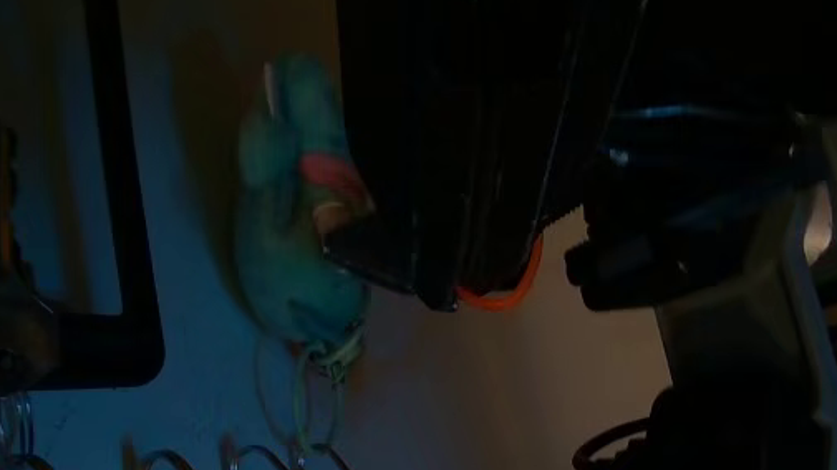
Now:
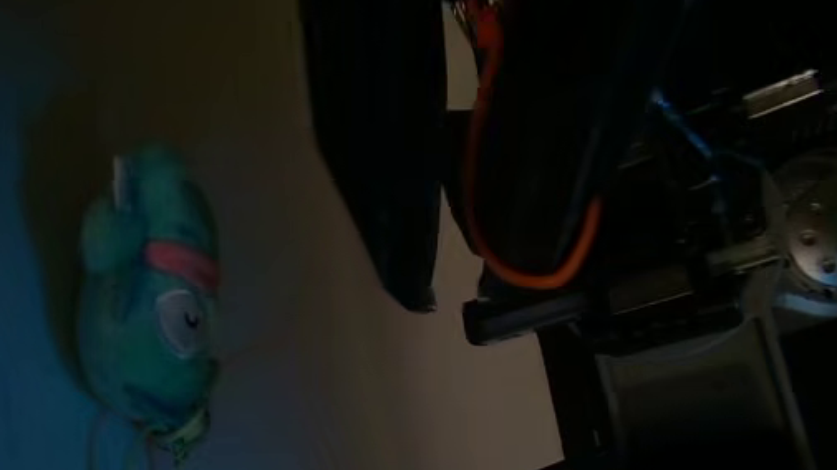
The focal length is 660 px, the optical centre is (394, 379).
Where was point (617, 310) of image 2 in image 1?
moved
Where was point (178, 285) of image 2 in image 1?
[332, 198]
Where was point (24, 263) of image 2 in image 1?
[184, 185]
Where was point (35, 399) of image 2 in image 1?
[207, 318]
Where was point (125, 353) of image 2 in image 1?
[288, 268]
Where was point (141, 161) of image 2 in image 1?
[289, 70]
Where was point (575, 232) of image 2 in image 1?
on the gripper
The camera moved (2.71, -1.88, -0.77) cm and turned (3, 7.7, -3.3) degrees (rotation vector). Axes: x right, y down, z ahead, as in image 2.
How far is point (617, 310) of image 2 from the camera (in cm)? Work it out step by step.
Same point in image 1: it moved, so can't triangulate
Depth ≈ 15.2 cm
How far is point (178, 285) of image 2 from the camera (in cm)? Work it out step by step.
Same point in image 1: (332, 198)
Lens distortion: small
Without the rotation = (332, 198) rotated by (-3, -7.7, 3.3) degrees = (252, 225)
Shift in x = 252 − 178 = 74 px
Pixels from centre = 252 − 394 = -142 px
Depth = (focal length × move right − pixels from centre × move ahead) ÷ shift = (660 × 2.71 − (-142) × (-0.77)) ÷ 74 = (1788.6 − 109.34) ÷ 74 = 1679.26 ÷ 74 = 22.7 cm
